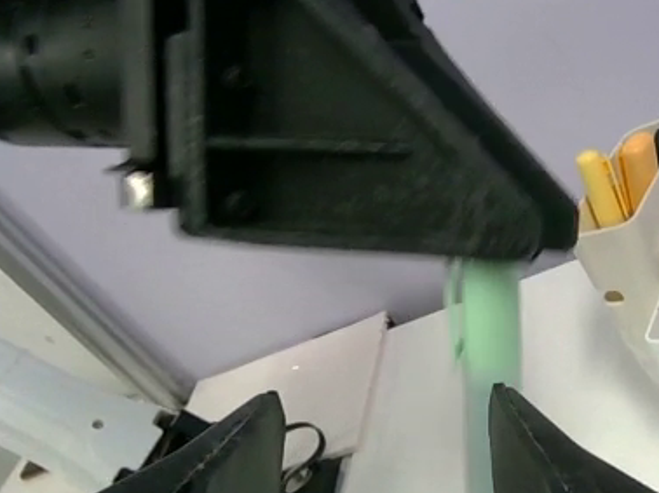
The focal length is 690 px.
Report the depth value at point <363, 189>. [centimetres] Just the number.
16.0
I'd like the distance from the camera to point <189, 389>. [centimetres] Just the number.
83.5
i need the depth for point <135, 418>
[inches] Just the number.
17.6
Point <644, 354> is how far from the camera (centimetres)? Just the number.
36.2
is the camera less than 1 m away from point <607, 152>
Yes
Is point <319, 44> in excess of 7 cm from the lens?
Yes
